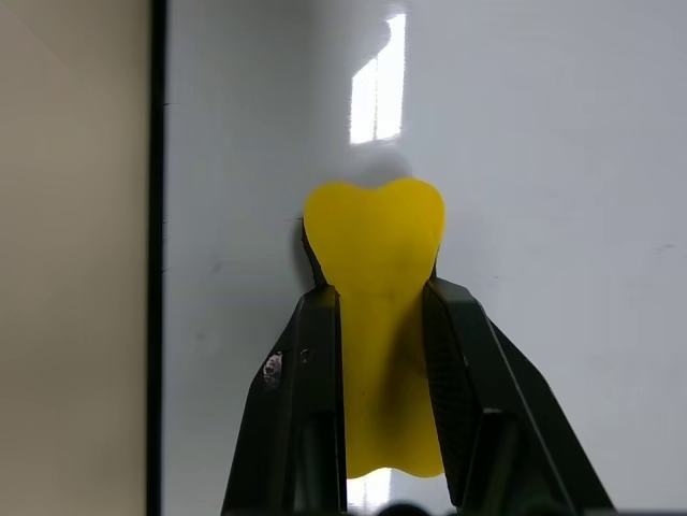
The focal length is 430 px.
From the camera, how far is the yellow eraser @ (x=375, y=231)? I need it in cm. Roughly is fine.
9 cm.
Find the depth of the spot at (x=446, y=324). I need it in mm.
77 mm.
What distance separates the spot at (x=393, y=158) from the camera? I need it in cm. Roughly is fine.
11 cm.
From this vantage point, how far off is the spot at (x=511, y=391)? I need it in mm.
64 mm.
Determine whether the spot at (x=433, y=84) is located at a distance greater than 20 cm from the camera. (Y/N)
N.
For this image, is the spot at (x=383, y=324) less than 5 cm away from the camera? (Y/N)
N.
